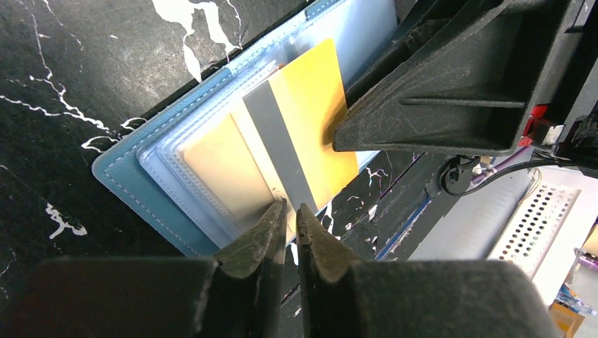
A string stretched from pixel 529,95 to pixel 228,215 would measure 0.134 metres.
From the viewpoint of this photo, pixel 453,81 is 0.129 metres away.
Weighing pixel 498,167 against pixel 133,216 for camera distance, the nearer is pixel 133,216.
The depth of pixel 395,103 is 0.131 metres.
As the crow flies, pixel 498,167 to pixel 413,198 is 0.193 metres.
